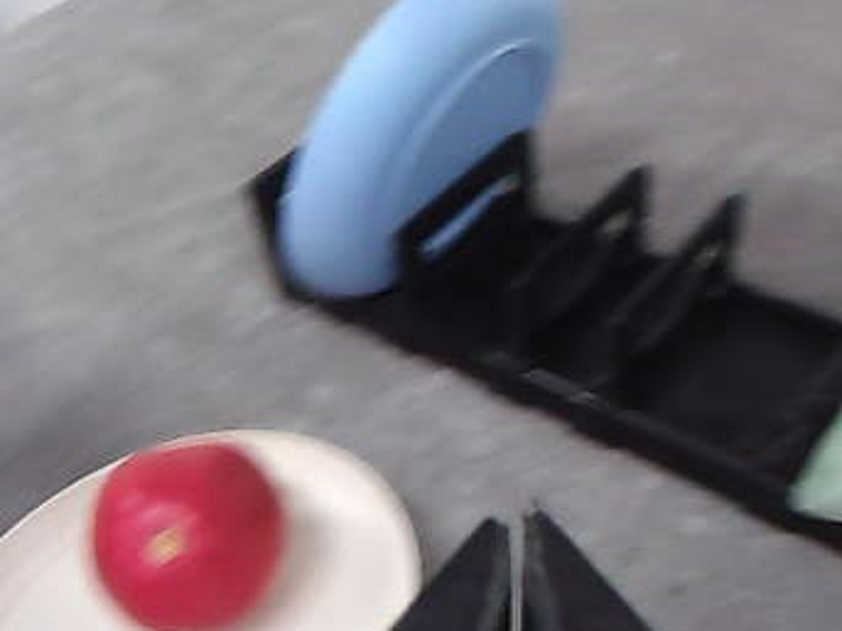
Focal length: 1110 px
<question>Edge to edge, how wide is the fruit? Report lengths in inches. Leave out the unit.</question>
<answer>2.8</answer>
